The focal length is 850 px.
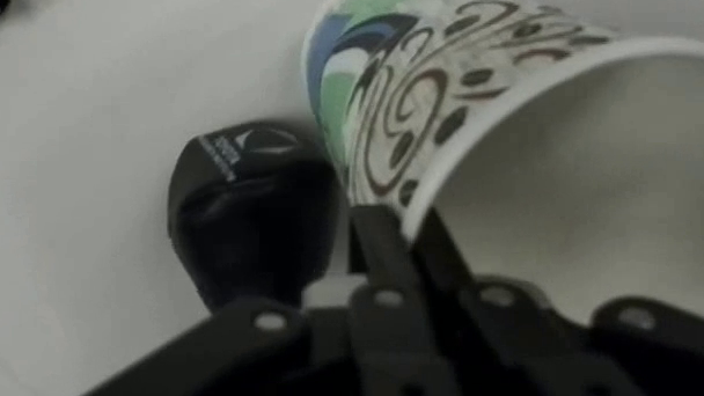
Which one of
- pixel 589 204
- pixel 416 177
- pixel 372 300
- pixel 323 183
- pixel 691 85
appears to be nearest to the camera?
pixel 372 300

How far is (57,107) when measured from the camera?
0.895ft

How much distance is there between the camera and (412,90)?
0.18 m

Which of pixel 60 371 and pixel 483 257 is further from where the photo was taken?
pixel 60 371

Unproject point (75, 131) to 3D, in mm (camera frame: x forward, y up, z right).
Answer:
(278, 22, -94)

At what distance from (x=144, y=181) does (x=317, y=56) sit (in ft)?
0.27

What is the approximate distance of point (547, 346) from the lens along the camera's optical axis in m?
0.12

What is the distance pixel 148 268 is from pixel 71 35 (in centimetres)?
9.4

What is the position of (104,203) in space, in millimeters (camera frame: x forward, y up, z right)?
(294, -2, -88)

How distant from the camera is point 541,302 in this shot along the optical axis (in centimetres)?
13.3

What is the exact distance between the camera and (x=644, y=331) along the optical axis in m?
0.12

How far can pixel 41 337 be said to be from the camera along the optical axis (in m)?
0.32

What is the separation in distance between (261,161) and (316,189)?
0.062 ft

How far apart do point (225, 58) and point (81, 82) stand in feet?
0.16

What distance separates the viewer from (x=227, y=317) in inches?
4.75

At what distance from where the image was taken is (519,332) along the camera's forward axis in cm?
12.4

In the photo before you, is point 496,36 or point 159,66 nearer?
point 496,36

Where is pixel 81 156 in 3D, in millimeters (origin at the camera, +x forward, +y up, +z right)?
(284, 14, -93)

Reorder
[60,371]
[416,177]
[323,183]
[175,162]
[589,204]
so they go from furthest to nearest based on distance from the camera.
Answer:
[60,371] → [175,162] → [323,183] → [589,204] → [416,177]

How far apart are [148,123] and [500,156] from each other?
4.78 inches

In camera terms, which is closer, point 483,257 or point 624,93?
point 624,93

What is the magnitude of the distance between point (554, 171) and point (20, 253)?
190 millimetres

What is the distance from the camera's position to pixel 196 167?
267 millimetres
